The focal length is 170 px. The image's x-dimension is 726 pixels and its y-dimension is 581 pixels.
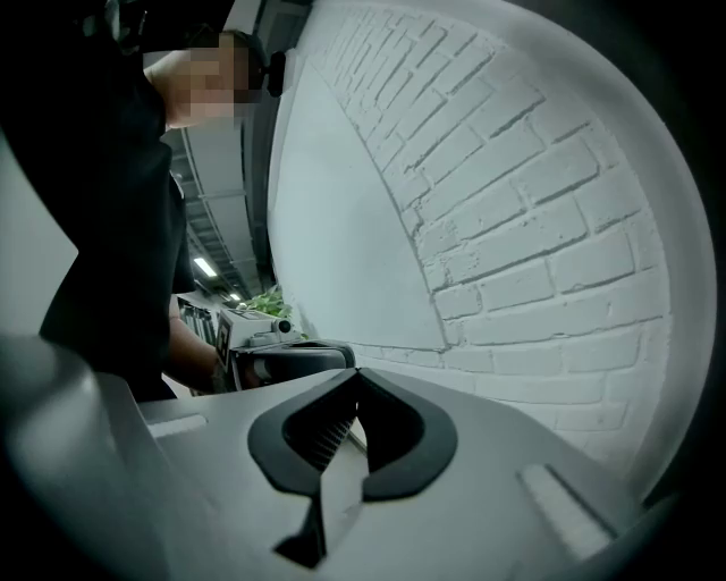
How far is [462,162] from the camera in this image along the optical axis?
226mm

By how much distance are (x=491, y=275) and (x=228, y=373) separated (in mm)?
397

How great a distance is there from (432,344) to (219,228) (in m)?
3.46

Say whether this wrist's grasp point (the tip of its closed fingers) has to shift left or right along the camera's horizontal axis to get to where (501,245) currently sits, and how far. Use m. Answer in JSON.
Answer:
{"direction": "right", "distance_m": 0.217}

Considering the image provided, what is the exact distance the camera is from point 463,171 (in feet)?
0.76

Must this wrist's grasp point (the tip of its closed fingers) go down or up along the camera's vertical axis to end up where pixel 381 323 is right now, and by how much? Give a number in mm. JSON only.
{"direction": "down", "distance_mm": 62}

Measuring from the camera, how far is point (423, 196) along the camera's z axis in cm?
30.7

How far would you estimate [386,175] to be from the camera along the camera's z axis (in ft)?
1.20

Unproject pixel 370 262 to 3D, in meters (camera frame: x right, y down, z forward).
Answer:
(0.019, -0.071, 0.495)

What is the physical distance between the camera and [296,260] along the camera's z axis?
1263 mm

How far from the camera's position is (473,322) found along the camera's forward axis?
0.28m

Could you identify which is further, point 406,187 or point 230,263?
point 230,263

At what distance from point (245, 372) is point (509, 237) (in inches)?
15.26

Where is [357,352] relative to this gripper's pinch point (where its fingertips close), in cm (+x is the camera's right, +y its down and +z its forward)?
(-1.9, 23.4, 61.5)

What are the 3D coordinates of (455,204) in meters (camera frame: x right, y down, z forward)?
(0.159, -0.142, 0.260)

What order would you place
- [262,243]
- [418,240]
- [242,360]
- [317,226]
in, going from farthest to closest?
[262,243], [317,226], [418,240], [242,360]

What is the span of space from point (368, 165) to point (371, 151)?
37 millimetres

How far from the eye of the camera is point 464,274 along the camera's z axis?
11.02 inches

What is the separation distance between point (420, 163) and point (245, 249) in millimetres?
3748

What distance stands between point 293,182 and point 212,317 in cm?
473.2

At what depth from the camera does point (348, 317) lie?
706 mm

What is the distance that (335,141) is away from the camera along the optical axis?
1.607 feet

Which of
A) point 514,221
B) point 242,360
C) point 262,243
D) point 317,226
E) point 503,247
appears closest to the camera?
point 242,360

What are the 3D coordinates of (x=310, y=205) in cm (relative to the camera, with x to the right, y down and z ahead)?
(-26.8, -40.6, 79.4)

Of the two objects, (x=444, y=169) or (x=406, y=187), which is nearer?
(x=444, y=169)

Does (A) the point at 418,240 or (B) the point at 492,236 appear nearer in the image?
(B) the point at 492,236

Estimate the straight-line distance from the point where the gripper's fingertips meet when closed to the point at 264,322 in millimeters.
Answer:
152
